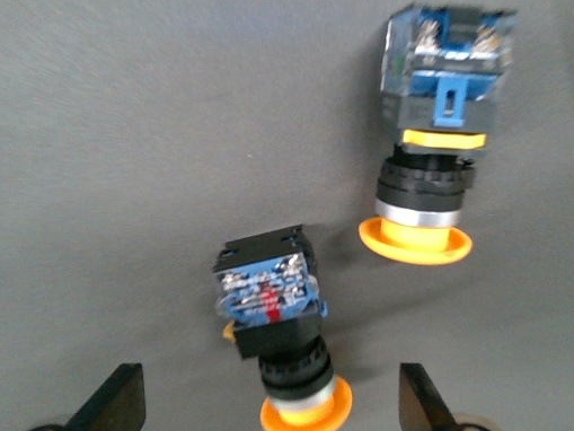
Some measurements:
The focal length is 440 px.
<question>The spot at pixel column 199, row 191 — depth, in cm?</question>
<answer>About 17.2 cm.</answer>
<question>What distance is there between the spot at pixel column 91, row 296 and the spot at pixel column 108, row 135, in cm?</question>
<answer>About 7.0 cm.</answer>
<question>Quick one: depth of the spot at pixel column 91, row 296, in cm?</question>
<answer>About 18.7 cm.</answer>
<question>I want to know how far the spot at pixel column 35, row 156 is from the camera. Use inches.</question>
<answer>About 6.6 in.</answer>
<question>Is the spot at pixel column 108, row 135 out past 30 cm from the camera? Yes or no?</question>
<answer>No.</answer>
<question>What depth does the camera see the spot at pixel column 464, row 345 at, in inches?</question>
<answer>About 7.7 in.</answer>
